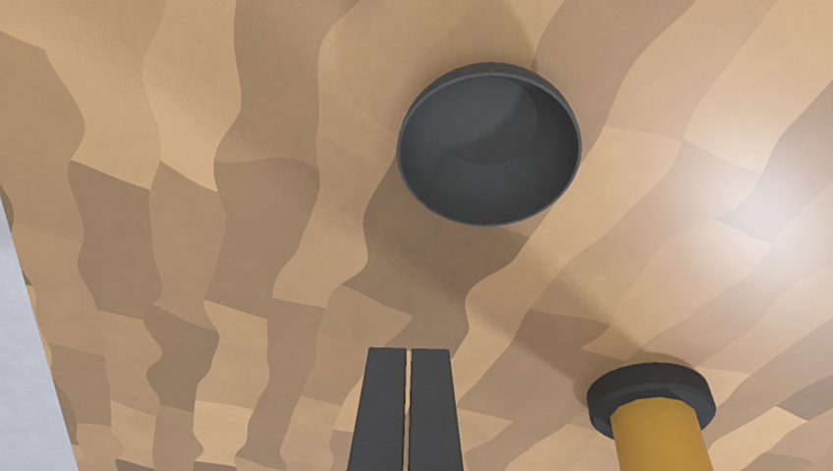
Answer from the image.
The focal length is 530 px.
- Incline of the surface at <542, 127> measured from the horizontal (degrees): 40°
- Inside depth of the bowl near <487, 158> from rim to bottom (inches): 1.2 inches
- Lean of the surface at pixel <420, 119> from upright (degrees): 39°
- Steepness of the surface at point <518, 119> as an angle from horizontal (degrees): 0°
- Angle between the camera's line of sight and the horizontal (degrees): 47°
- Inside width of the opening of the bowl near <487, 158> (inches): 3.1 inches
